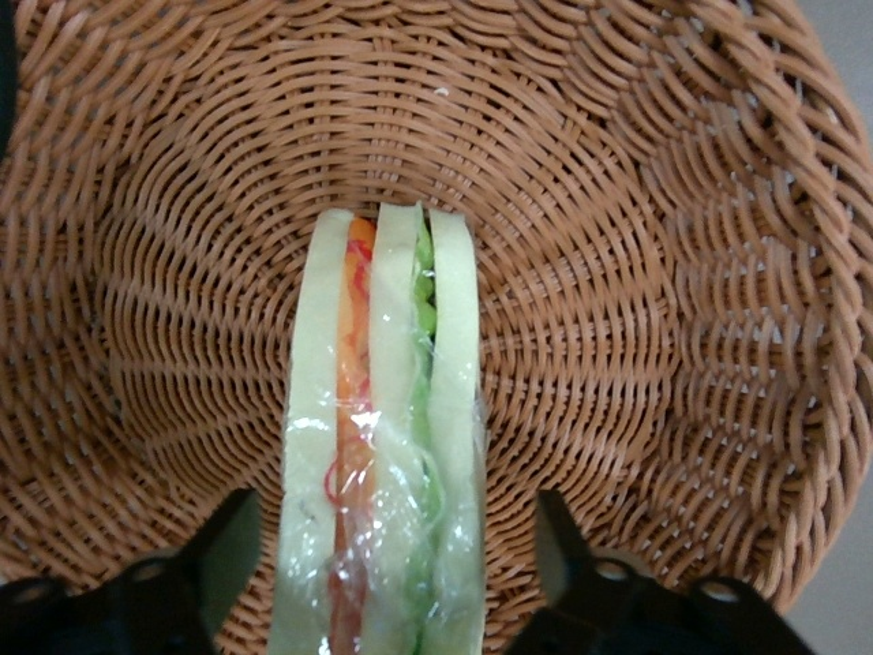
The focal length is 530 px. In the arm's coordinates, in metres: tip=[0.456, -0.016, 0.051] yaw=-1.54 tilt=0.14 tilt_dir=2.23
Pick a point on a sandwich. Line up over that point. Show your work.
Sandwich: pixel (382, 478)
Spot straight below the gripper: (400, 504)
Offset right in the picture ≈ 0.003 m
Offset up in the picture ≈ 0.029 m
Picture right, in the arm's axes = (cos(yaw), sin(yaw)) = (cos(-1.54), sin(-1.54)) = (0.031, -1.000)
Picture up, in the arm's axes = (-sin(yaw), cos(yaw)) = (1.000, 0.031)
Move = offset right × picture right + offset up × picture up = 0.003 × (0.031, -1.000) + 0.029 × (1.000, 0.031) = (0.029, -0.002) m
Target = tip + move = (0.456, -0.016) + (0.029, -0.002) = (0.485, -0.018) m
Length of the move = √(0.029² + (-0.002)²) = 0.029 m
Lined up already (within 0.02 m)? 0.029 ≥ 0.02, so no
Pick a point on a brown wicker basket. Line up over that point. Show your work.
Brown wicker basket: pixel (600, 273)
Spot straight below the gripper: (400, 504)
Offset right in the picture ≈ 0.063 m
Offset up in the picture ≈ 0.067 m
Picture right, in the arm's axes = (cos(yaw), sin(yaw)) = (cos(-1.54), sin(-1.54)) = (0.031, -1.000)
Picture up, in the arm's axes = (-sin(yaw), cos(yaw)) = (1.000, 0.031)
Move = offset right × picture right + offset up × picture up = 0.063 × (0.031, -1.000) + 0.067 × (1.000, 0.031) = (0.069, -0.061) m
Target = tip + move = (0.456, -0.016) + (0.069, -0.061) = (0.525, -0.077) m
Length of the move = √(0.069² + (-0.061)²) = 0.092 m
Lined up already (within 0.02 m)? 0.092 ≥ 0.02, so no
